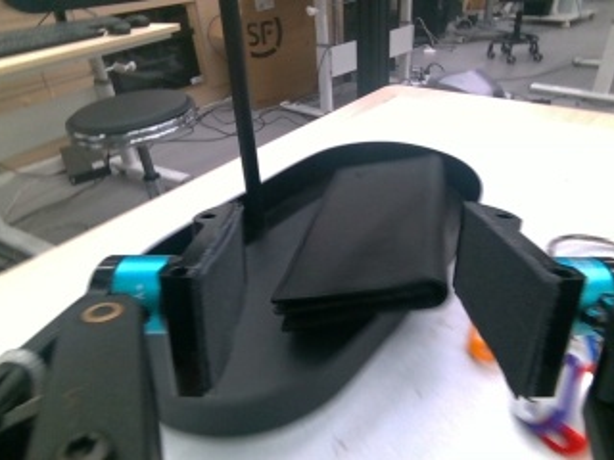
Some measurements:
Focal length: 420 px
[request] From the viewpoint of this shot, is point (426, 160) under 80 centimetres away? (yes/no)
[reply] yes
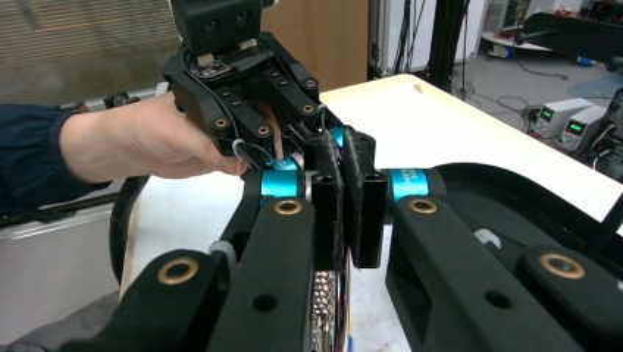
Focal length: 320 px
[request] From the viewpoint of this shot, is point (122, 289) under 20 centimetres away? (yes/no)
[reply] no
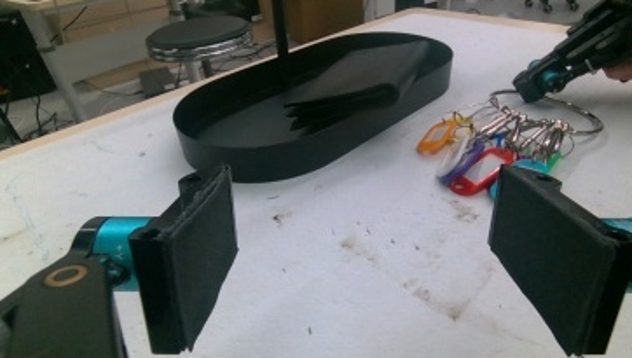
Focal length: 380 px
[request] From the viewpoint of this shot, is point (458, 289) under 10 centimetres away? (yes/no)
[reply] no
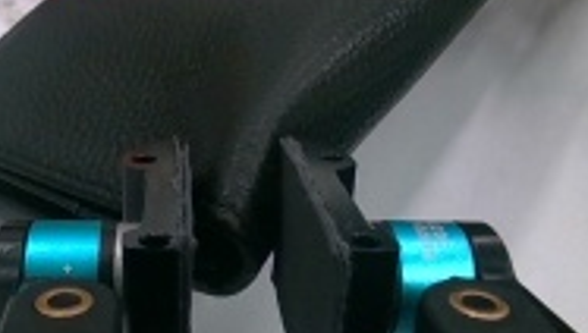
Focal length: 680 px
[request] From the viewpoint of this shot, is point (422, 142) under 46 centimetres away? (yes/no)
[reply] yes
